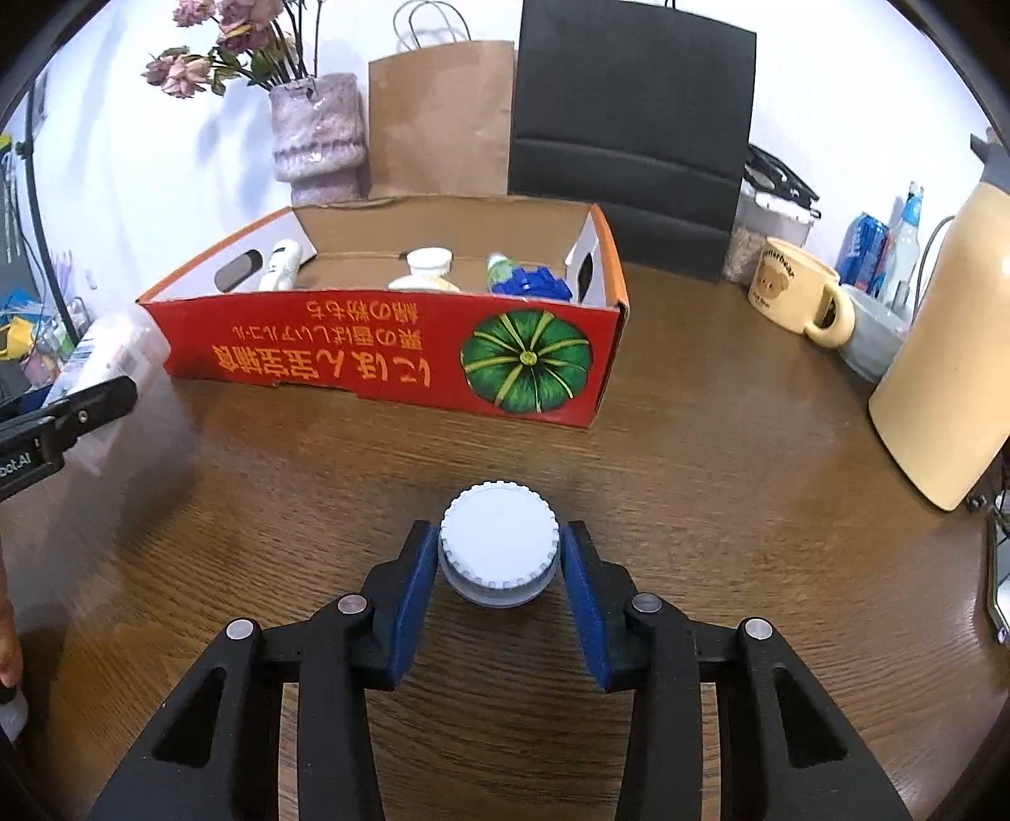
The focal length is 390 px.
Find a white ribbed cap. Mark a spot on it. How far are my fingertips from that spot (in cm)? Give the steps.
Where the fingertips would meet: at (502, 535), depth ≈ 12.9 cm
White ribbed cap: at (499, 531), depth ≈ 11.4 cm
Ahead = object depth − fingertip depth = 11.4 − 12.9 = -1.5 cm
Right of the fingertips ≈ -0.1 cm
Down from the fingertips ≈ -0.6 cm
Total distance = √(ahead² + right² + down²) = √((-1.5)² + (-0.1)² + (-0.6)²) = 1.6 cm
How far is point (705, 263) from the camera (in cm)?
36.2
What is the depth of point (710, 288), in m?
0.358
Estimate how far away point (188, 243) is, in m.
0.595
